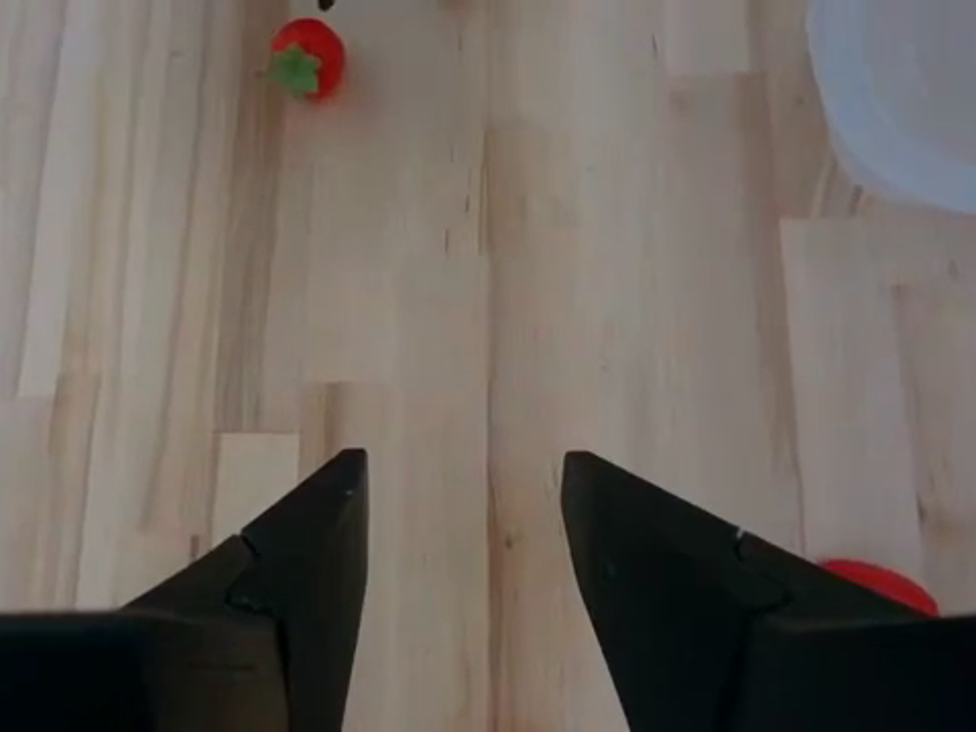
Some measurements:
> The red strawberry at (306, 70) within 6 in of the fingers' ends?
No.
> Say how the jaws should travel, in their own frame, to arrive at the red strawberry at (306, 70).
Left 2.5 in, up 3.4 in, forward 10.8 in.
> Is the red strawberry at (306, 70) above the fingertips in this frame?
Yes.
